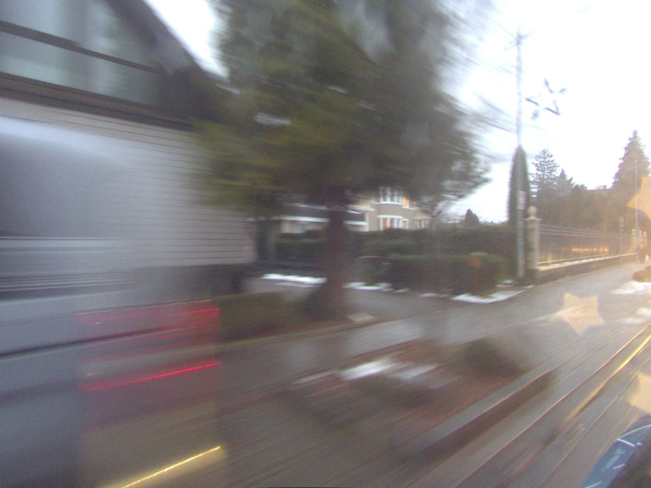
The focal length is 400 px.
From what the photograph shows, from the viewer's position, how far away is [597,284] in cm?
1419

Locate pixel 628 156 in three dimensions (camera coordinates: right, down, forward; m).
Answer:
(40.31, -11.20, 55.77)

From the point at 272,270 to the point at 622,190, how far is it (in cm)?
5734

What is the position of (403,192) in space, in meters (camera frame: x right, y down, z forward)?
(1.11, -0.71, 5.90)

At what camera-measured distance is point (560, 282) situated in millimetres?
14443

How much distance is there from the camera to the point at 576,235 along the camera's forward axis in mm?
19024

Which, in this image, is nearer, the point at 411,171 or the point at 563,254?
the point at 411,171

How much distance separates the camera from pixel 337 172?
5.08m

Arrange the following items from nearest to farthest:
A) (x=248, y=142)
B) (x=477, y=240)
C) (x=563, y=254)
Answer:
1. (x=248, y=142)
2. (x=477, y=240)
3. (x=563, y=254)

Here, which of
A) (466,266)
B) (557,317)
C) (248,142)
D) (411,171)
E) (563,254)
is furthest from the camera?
(563,254)

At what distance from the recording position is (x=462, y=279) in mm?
10650

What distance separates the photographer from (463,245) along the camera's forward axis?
50.4 ft

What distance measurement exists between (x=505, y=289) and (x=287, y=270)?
767cm

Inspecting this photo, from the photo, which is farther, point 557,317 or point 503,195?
point 503,195

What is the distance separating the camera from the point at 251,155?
547cm

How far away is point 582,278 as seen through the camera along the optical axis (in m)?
15.8

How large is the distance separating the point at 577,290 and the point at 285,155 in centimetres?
1086

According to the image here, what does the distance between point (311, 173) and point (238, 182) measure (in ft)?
3.60

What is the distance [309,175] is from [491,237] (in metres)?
11.2

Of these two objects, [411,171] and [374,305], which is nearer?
[411,171]

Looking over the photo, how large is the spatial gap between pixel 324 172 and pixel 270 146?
765 mm

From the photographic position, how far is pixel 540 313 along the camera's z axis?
8408 mm

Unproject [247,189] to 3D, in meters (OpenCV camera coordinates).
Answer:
(-1.04, -0.71, 5.36)
